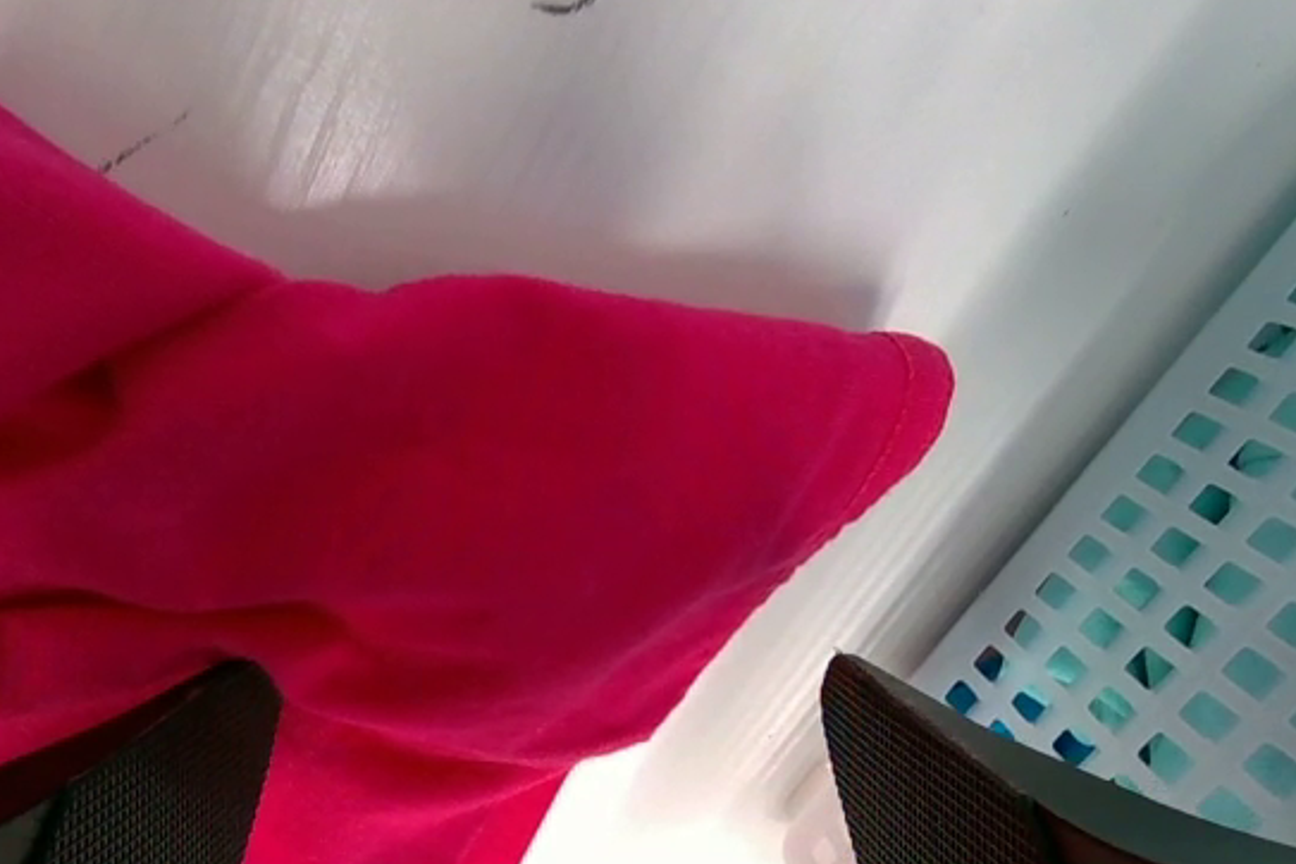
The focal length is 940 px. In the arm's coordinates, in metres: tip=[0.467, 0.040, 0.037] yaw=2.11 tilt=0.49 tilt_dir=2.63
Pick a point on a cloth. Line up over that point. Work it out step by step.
Cloth: pixel (113, 457)
Spot straight below the gripper: (542, 663)
Error right in the image ≈ -0.052 m
Error up in the image ≈ 0.045 m
Image right, in the arm's axes = (cos(yaw), sin(yaw)) = (cos(2.11), sin(2.11)) = (-0.513, 0.858)
Image up, in the arm's axes = (-sin(yaw), cos(yaw)) = (-0.858, -0.513)
Move = error right · image right + error up · image up = -0.052 · (-0.513, 0.858) + 0.045 · (-0.858, -0.513) = (-0.012, -0.068) m
Target = tip + move = (0.467, 0.040) + (-0.012, -0.068) = (0.455, -0.028) m
Length of the move = √((-0.012)² + (-0.068)²) = 0.069 m
Lined up before the move (within 0.02 m)? 0.069 ≥ 0.02, so no
